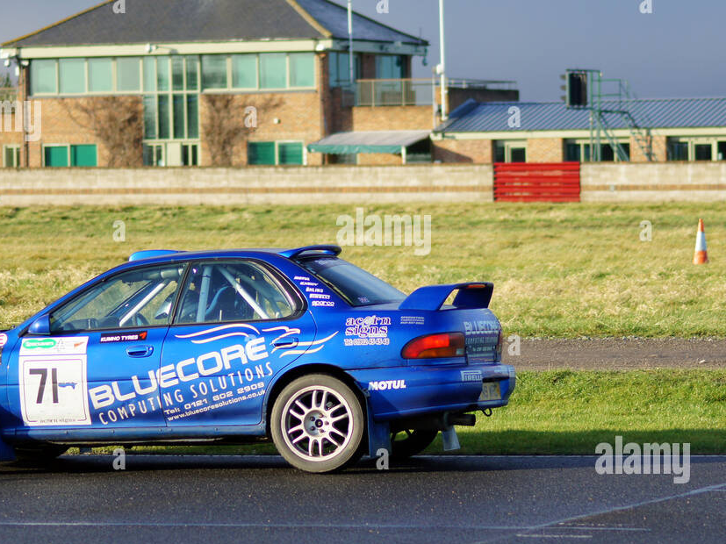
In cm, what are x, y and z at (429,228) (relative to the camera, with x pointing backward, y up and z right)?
(-3479, 111, 170)

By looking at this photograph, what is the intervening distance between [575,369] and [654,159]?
40.3m

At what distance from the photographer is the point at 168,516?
796 cm

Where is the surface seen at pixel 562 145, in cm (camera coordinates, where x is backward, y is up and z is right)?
(-5473, 509, 799)

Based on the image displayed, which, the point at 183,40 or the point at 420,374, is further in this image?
the point at 183,40

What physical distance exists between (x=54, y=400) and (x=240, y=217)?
94.1 ft

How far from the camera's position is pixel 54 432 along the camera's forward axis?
30.8 ft

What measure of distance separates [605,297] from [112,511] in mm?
13485

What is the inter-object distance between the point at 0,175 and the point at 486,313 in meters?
36.1

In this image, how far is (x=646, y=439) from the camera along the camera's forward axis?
1096 cm

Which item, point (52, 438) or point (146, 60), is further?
point (146, 60)

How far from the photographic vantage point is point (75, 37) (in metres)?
59.0

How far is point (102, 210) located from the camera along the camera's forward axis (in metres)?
40.6

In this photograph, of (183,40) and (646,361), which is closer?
(646,361)

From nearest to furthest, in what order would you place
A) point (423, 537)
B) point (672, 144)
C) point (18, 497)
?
point (423, 537), point (18, 497), point (672, 144)

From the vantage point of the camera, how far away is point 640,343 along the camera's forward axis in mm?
16685

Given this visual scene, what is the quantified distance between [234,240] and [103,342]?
2289 centimetres

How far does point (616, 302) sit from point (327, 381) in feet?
39.1

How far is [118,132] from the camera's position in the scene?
2307 inches

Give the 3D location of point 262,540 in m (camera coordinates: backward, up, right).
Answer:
(-7.23, -1.42, -0.53)

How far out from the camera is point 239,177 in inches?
1656

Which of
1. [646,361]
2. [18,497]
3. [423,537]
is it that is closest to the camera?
[423,537]

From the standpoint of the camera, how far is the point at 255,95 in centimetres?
5755
